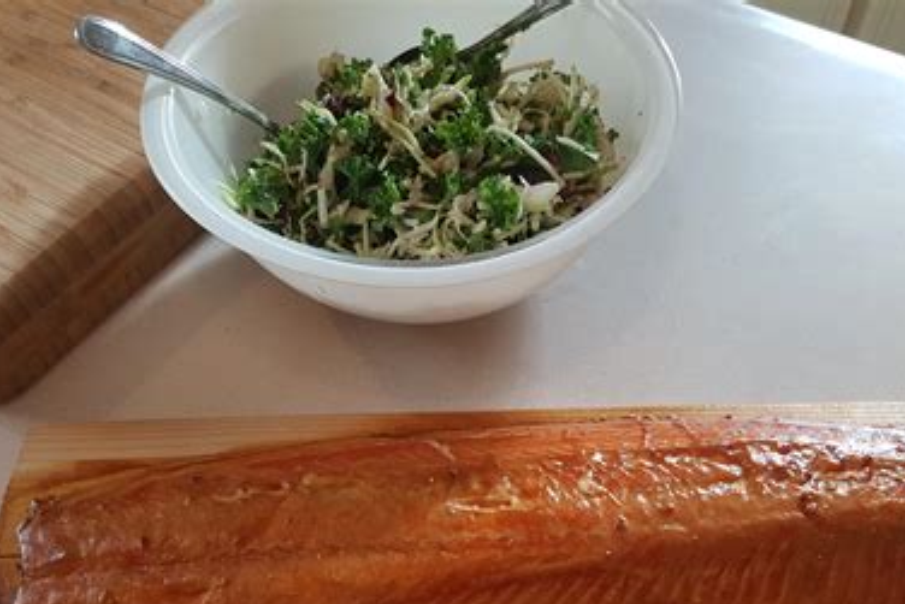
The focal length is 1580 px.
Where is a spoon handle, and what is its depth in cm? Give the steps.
Position in the image: (157, 63)
Endpoints: (75, 22), (277, 128)
Span in the image = sqrt((277 - 75)^2 + (128 - 22)^2) = 228 px
Physical span ≈ 10.1 cm
Distance = focal length * physical span / span in the image = 1580 * 10.1 / 228 = 70.0 cm
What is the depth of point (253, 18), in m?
0.756
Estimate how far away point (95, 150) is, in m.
0.749
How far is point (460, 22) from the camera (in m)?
0.792
